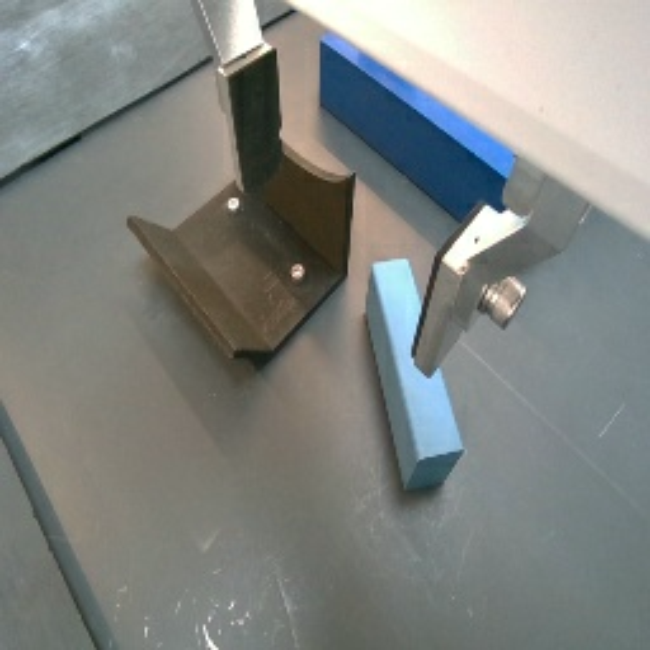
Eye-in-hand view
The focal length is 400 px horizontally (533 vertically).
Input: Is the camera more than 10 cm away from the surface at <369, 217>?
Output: Yep
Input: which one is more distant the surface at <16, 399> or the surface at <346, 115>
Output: The surface at <346, 115>
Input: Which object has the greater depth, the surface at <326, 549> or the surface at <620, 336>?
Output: The surface at <620, 336>
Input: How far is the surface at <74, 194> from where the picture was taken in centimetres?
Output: 34 cm
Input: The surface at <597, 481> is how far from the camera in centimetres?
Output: 24 cm
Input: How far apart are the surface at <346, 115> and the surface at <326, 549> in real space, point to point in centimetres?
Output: 29 cm
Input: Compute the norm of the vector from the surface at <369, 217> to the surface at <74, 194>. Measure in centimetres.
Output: 25 cm
